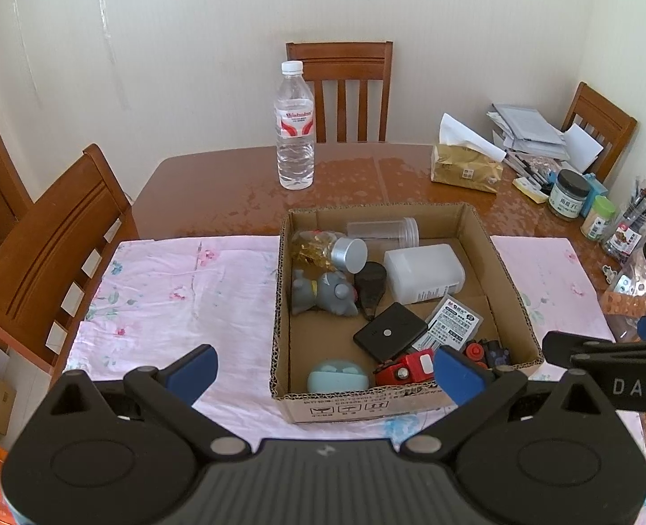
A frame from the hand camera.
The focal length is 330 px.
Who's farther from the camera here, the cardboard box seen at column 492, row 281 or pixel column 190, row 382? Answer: the cardboard box seen at column 492, row 281
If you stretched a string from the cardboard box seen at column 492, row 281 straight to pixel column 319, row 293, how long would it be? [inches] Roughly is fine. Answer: 8 inches
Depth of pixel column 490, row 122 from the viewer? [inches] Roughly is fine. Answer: 50 inches
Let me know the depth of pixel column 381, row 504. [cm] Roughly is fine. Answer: 4 centimeters
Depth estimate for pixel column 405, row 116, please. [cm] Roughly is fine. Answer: 128 centimeters
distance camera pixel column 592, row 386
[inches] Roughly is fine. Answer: 3 inches
